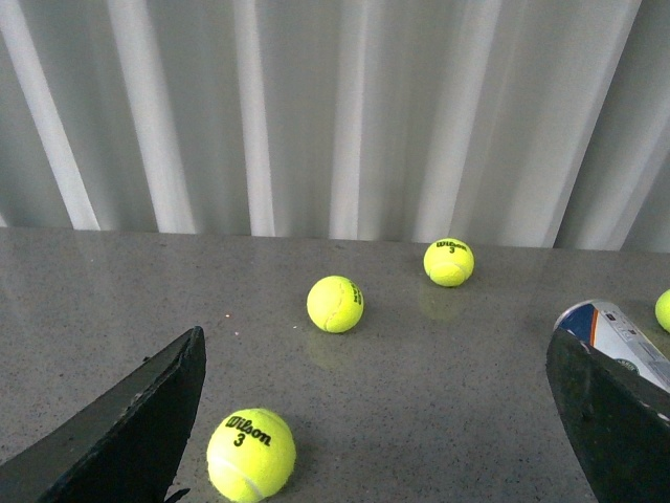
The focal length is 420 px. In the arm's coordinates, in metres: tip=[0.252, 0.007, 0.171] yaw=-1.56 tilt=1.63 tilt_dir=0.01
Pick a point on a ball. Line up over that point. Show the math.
Ball: at (252, 447)
Going straight down, the gripper lands: below the picture
Gap right in the picture ≈ -0.063 m
Gap up in the picture ≈ 0.132 m
Picture right, in the arm's axes = (cos(yaw), sin(yaw)) = (cos(-1.56), sin(-1.56)) = (0.011, -1.000)
Picture up, in the arm's axes = (-sin(yaw), cos(yaw)) = (1.000, 0.011)
Move = gap right × picture right + gap up × picture up = -0.063 × (0.011, -1.000) + 0.132 × (1.000, 0.011) = (0.131, 0.064) m
Goal = tip + move = (0.252, 0.007) + (0.131, 0.064) = (0.383, 0.071) m
Length of the move = √(0.131² + 0.064²) = 0.146 m
Lined up before the move (within 0.02 m)? 0.146 ≥ 0.02, so no
